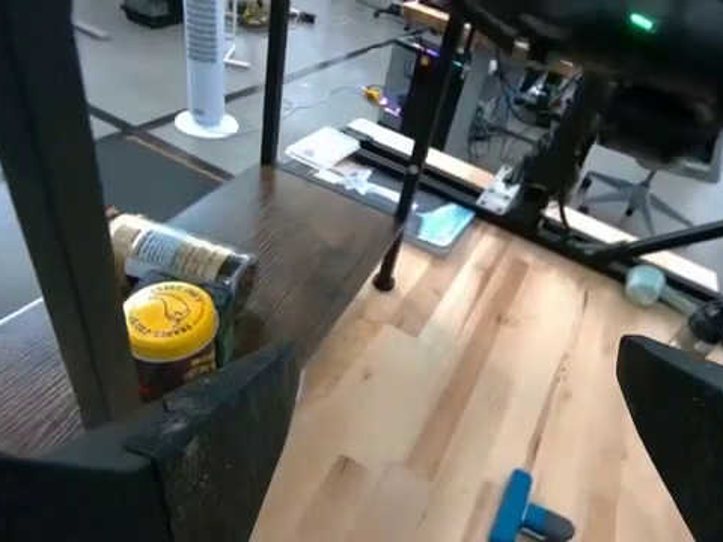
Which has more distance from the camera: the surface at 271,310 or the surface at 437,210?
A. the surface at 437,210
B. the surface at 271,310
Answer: A.
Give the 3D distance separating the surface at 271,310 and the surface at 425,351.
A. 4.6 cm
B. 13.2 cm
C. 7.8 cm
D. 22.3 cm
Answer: D.
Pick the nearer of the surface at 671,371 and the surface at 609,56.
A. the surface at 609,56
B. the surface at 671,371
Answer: B.
